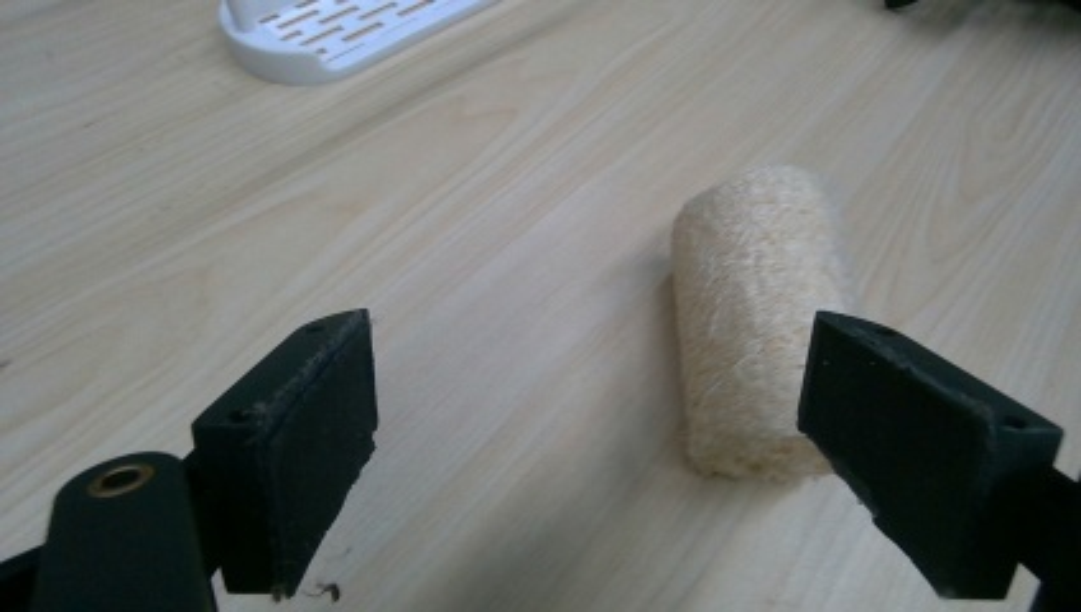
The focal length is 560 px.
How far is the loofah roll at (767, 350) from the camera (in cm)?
15.3
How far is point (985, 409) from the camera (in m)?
0.064
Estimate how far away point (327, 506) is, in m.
0.076
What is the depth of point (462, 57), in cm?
25.3
